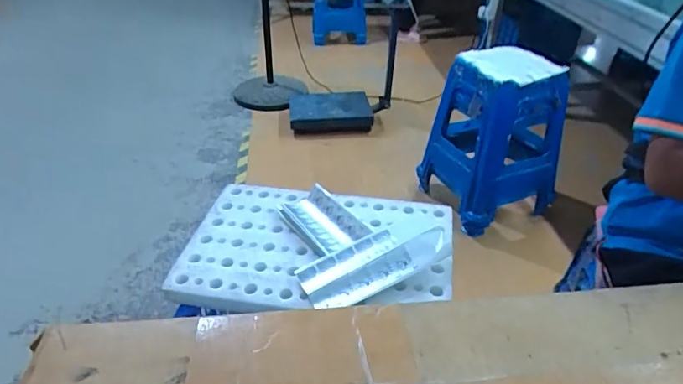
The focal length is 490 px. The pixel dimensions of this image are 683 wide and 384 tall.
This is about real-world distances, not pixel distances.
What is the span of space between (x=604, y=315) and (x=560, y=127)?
1394 mm

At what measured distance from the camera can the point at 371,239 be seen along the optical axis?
101.0 cm

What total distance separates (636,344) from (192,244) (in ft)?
2.79

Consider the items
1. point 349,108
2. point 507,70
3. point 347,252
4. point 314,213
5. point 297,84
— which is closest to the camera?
point 347,252

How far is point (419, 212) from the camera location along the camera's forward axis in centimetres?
116.3

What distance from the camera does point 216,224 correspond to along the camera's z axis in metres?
1.12

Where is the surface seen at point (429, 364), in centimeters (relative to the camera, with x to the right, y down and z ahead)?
(7.2, 14.2, 40.4)

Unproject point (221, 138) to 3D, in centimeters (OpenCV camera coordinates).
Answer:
(-63.1, -28.1, 257.9)

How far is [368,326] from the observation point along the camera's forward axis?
43.7 centimetres

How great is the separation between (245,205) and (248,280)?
260 mm

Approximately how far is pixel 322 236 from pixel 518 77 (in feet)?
2.87

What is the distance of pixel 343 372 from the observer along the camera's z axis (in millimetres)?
399

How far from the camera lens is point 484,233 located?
6.017 feet

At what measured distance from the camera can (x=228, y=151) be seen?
8.061 feet

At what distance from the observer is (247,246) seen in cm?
105.1

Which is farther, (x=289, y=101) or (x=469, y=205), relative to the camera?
(x=289, y=101)

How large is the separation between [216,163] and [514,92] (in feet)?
4.57

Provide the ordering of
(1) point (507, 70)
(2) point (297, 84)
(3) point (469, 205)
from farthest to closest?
1. (2) point (297, 84)
2. (3) point (469, 205)
3. (1) point (507, 70)

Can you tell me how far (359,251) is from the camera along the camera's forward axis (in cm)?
98.7

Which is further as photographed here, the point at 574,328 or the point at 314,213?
the point at 314,213

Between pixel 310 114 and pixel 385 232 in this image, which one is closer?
pixel 385 232

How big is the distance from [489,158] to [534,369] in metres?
1.41

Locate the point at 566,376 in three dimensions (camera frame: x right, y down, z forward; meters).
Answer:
(0.182, 0.150, 0.398)
